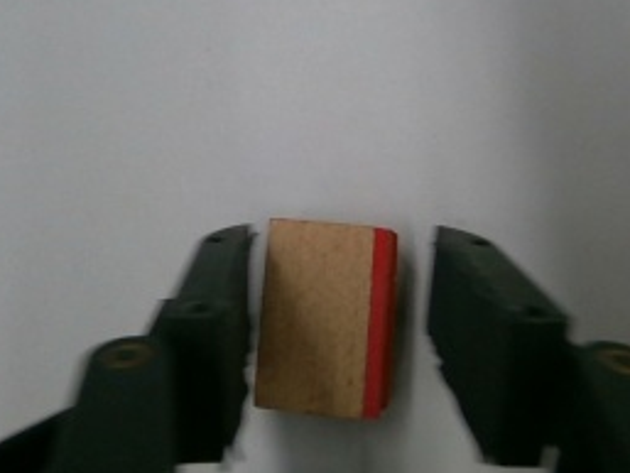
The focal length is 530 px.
Depth estimate for point (20, 310), please.
A. 11.7 cm
B. 5.7 cm
Answer: A
Point (101, 319) is how far from the camera?
A. 5.3 cm
B. 1.1 cm
C. 11.6 cm
D. 2.4 cm
Answer: C
Straight-line distance, point (506, 454) to point (101, 319)?
A. 15.0 cm
B. 46.3 cm
C. 26.3 cm
D. 8.5 cm
Answer: D
What's the range from the camera to point (160, 283)?
A. 3.5 cm
B. 11.7 cm
C. 6.4 cm
Answer: B
depth of point (528, 346)
A. 6.9 cm
B. 46.7 cm
C. 24.6 cm
D. 13.0 cm
Answer: A
